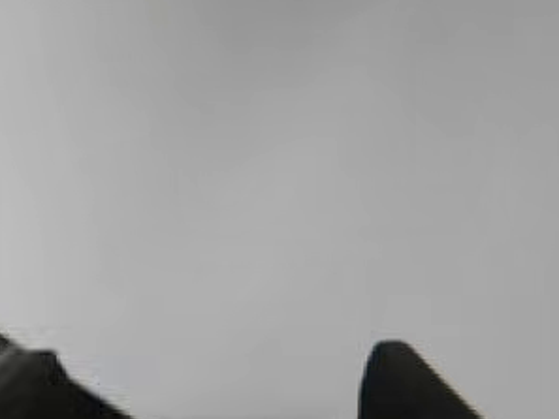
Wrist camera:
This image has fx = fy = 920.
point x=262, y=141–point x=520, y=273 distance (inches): 3.2
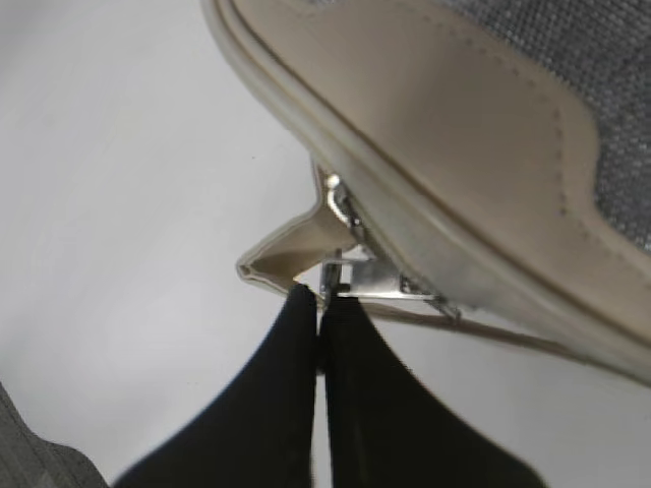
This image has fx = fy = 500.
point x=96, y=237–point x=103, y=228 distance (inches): 0.3
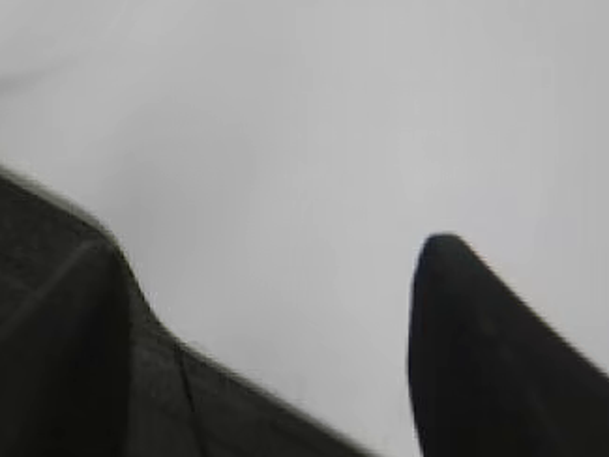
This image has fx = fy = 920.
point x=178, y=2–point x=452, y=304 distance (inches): 10.8
